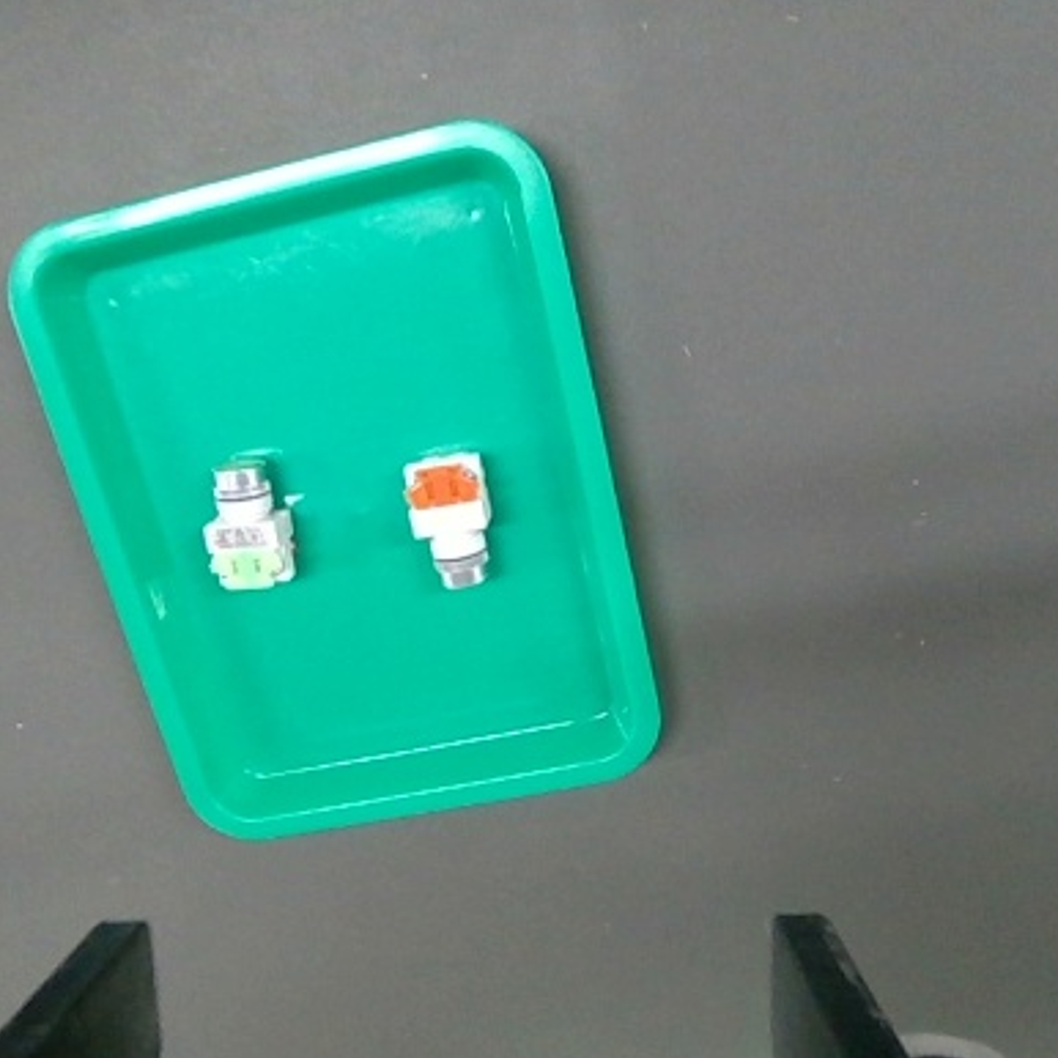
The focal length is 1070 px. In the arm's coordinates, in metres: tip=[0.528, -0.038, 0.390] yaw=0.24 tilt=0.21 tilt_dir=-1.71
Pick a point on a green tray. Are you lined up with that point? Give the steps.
Green tray: pixel (341, 316)
Going straight down, the gripper lands at: (572, 496)
Offset right in the image ~ -0.113 m
Offset up in the image ~ 0.089 m
Image right, in the arm's axes = (cos(yaw), sin(yaw)) = (cos(0.24), sin(0.24)) = (0.971, 0.238)
Image up, in the arm's axes = (-sin(yaw), cos(yaw)) = (-0.238, 0.971)
Move = offset right * image right + offset up * image up = -0.113 * (0.971, 0.238) + 0.089 * (-0.238, 0.971) = (-0.131, 0.060) m
Goal = tip + move = (0.528, -0.038) + (-0.131, 0.060) = (0.397, 0.022) m
Distance to move = sqrt((-0.131)**2 + 0.060**2) = 0.144 m
Lined up (within 0.02 m)? 0.144 >= 0.02, so no
